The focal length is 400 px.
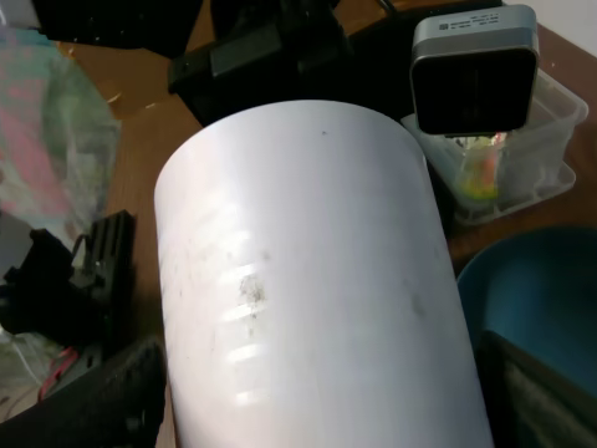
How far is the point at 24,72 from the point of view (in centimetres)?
85.7

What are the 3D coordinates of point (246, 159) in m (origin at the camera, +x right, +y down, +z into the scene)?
(-0.011, -0.013, 0.085)

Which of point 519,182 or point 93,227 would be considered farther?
point 93,227

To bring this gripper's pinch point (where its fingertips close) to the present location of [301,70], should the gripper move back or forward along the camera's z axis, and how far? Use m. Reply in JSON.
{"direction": "forward", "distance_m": 0.041}

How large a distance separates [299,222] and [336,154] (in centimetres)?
1.7

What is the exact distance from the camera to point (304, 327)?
7.1 centimetres

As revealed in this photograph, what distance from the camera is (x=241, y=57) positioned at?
0.464 ft

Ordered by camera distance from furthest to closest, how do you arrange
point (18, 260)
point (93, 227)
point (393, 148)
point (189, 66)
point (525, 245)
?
point (93, 227) > point (18, 260) > point (525, 245) > point (189, 66) > point (393, 148)

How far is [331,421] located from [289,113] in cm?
6.0

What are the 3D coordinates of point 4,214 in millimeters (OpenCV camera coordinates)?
(-286, -9, 399)

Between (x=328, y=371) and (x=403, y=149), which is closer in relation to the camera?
(x=328, y=371)

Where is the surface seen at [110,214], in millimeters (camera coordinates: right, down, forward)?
(-321, -16, 698)

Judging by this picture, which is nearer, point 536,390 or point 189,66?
point 536,390

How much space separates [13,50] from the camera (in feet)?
2.705

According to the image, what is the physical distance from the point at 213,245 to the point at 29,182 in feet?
3.818

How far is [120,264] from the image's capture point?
1.888 feet

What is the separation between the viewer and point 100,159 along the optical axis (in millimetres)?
1024

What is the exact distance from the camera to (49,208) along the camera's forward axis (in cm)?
109.3

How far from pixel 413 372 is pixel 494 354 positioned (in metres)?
0.033

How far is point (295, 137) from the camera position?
0.280 ft

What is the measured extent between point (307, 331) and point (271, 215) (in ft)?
0.077

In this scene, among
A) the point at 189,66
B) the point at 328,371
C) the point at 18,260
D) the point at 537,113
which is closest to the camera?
the point at 328,371

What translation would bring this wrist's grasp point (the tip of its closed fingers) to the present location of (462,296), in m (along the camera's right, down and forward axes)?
(0.145, 0.031, 0.265)

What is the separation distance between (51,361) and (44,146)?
68.6 centimetres

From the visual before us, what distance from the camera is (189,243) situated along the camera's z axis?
0.284 feet

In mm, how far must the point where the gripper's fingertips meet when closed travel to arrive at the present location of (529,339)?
335

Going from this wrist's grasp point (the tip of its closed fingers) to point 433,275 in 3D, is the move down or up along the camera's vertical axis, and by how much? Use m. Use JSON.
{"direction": "up", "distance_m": 0.024}
